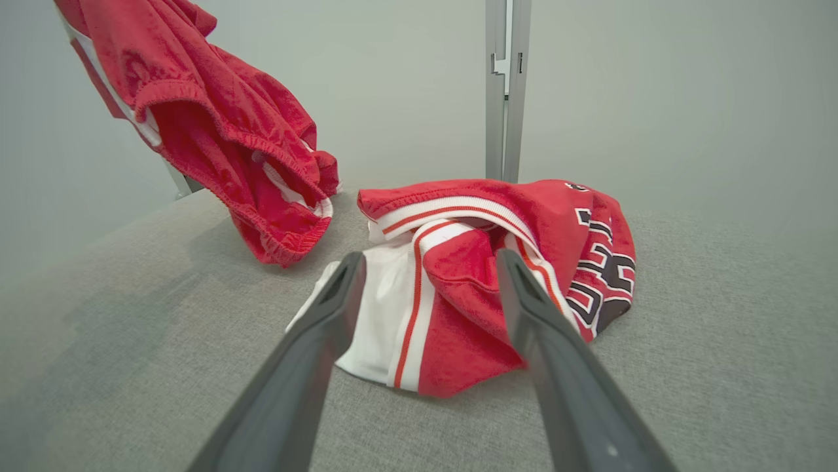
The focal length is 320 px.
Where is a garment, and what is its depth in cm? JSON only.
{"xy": [429, 348], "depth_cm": 17.2}
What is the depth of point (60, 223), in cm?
67.6
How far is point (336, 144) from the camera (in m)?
0.868
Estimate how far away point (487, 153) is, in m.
0.726
